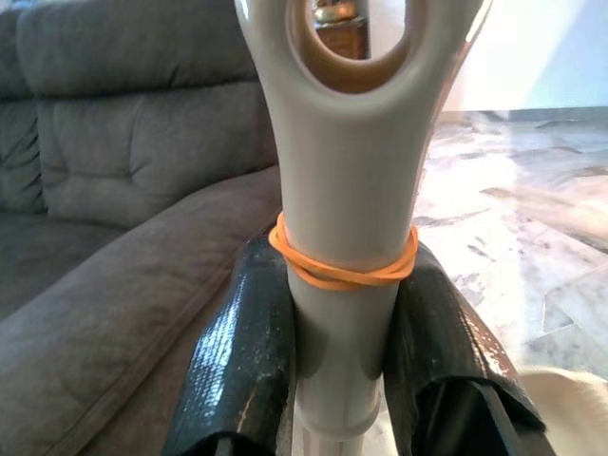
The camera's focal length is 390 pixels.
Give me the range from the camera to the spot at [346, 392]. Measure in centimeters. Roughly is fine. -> 8 cm
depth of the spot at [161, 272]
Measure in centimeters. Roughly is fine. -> 54 cm
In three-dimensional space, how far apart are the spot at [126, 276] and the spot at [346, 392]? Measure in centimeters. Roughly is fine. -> 51 cm
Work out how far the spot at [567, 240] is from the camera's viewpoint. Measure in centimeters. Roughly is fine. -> 133 cm
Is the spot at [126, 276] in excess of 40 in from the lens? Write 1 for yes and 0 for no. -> 0
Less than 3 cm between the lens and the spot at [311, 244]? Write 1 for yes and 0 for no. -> 0
